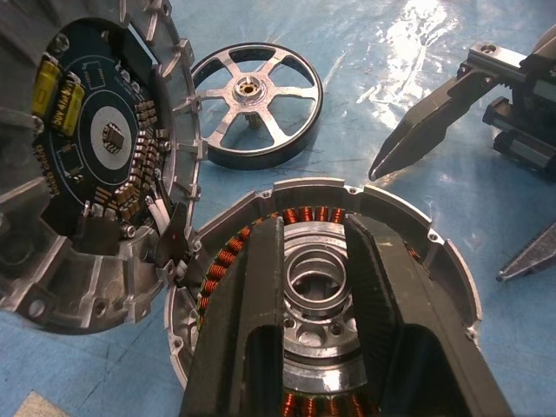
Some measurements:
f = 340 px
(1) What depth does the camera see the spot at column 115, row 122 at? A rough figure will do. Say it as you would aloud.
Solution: ninety-two millimetres
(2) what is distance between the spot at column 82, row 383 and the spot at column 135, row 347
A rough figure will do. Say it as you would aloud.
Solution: twenty-one millimetres
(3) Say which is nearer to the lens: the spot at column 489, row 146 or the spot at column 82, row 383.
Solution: the spot at column 82, row 383
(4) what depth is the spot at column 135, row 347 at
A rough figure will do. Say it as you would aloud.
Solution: one hundred thirty-two millimetres
